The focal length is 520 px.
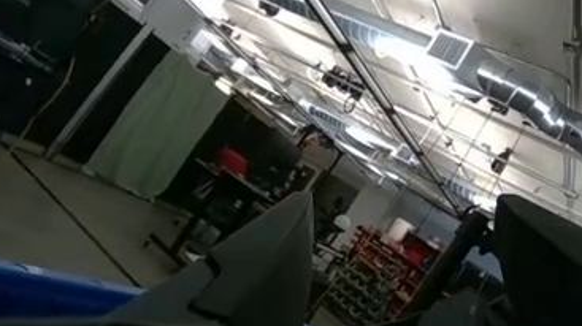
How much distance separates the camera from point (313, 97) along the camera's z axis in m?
5.990

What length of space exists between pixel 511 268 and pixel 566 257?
2.2cm

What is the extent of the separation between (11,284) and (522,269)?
0.353m

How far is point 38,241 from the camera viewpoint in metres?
3.658

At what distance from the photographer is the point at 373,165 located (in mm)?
5903

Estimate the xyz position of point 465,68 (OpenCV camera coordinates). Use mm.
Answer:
(1263, -682, 3556)

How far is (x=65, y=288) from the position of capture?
39.3cm

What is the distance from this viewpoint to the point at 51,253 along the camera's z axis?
358.7cm

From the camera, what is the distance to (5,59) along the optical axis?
3040mm

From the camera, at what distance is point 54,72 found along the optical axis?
10.387 feet

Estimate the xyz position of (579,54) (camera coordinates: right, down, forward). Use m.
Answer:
(1.958, -0.733, 3.215)

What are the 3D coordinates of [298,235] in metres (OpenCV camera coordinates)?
(0.002, 0.012, 0.088)

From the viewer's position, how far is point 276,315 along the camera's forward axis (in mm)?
77

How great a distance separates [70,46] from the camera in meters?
3.200
